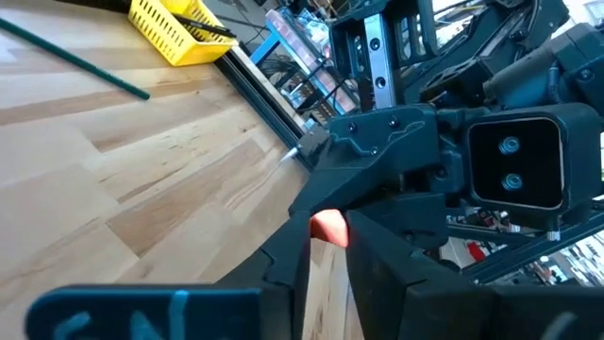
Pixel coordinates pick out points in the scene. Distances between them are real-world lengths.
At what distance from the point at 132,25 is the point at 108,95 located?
179 millimetres

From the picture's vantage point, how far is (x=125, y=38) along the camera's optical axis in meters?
0.39

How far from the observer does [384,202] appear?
142mm

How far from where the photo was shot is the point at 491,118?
13.0cm

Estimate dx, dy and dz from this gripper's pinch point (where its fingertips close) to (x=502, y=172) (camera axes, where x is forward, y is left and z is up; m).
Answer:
(0.021, -0.076, 0.019)

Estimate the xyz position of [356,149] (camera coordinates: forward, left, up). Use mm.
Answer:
(159, -27, 12)

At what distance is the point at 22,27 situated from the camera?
0.28 meters

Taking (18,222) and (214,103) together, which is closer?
(18,222)

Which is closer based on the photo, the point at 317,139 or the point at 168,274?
the point at 168,274

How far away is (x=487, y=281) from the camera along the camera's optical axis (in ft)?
1.90

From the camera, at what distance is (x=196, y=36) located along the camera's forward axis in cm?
54.2

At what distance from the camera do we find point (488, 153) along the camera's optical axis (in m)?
0.13

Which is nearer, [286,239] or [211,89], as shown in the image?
[286,239]

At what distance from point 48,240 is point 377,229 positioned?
21.6 cm

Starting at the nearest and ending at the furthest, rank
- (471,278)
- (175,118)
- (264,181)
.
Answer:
(175,118) → (264,181) → (471,278)

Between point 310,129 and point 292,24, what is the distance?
1.15 m

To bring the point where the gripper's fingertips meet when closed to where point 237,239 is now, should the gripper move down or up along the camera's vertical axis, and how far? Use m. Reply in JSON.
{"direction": "down", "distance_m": 0.053}

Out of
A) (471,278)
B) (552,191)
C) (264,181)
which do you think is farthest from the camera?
(471,278)

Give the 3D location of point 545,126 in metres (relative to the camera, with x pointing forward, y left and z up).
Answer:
(0.117, -0.093, 0.018)

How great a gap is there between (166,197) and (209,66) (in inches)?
12.73

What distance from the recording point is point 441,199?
145 mm

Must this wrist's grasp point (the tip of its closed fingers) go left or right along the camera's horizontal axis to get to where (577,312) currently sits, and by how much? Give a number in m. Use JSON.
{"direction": "right", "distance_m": 0.022}

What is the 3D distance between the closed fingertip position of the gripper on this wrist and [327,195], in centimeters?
2.3

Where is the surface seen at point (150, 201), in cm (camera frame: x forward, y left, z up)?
(27.2, 13.7, -2.6)

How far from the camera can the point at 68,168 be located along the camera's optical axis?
0.763 ft

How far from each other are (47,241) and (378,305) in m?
0.22

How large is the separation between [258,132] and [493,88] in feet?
1.33
